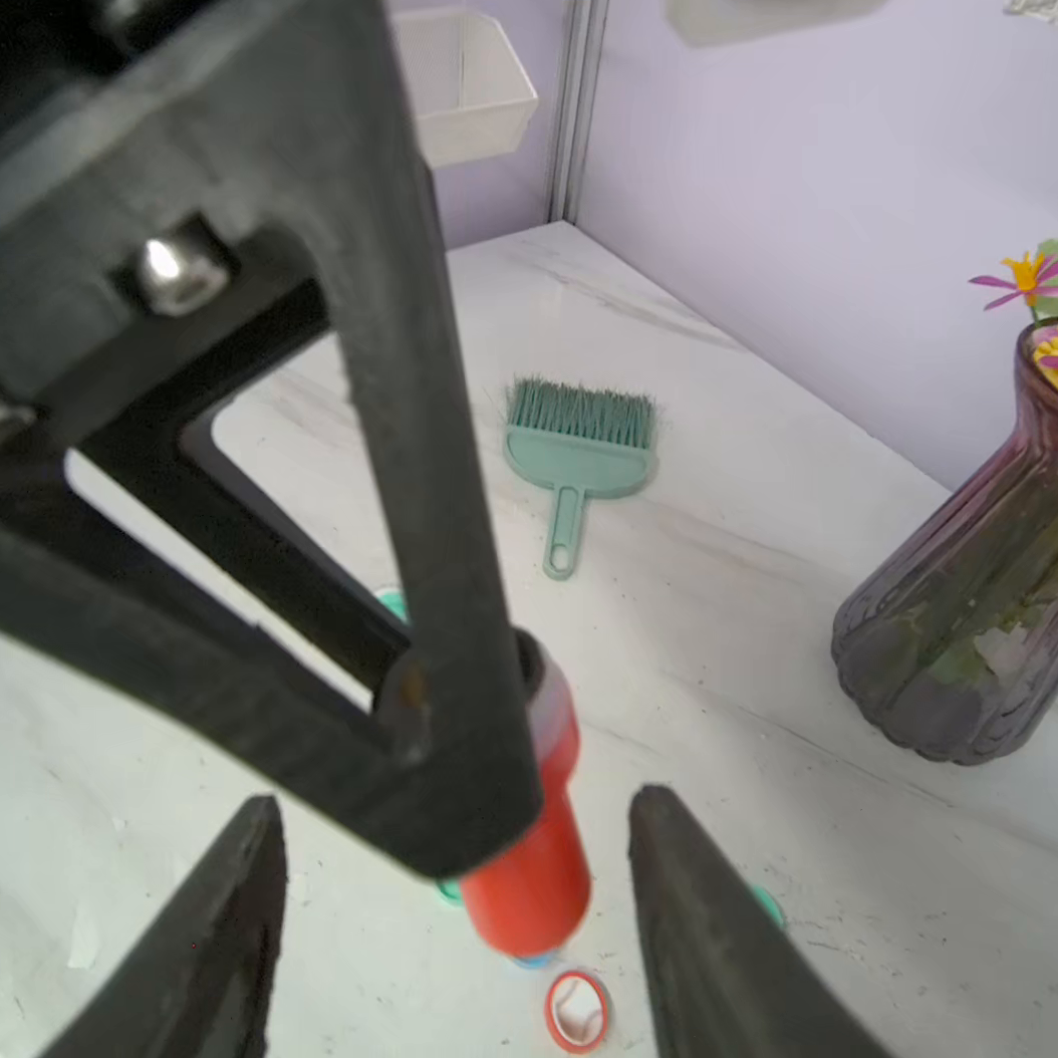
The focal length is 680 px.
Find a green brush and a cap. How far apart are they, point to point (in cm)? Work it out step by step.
Green brush: at (579, 442), depth ~ 54.8 cm
Cap: at (579, 1007), depth ~ 29.5 cm
Gap in the image plane ~ 23.6 cm
Depth gap = 54.8 - 29.5 = 25.3 cm
Distance = sqrt(gap in the image plane**2 + depth gap**2) = sqrt(23.6**2 + 25.3**2) = 34.6 cm
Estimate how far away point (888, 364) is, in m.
0.568
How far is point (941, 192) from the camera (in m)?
0.496
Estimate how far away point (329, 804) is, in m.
0.071
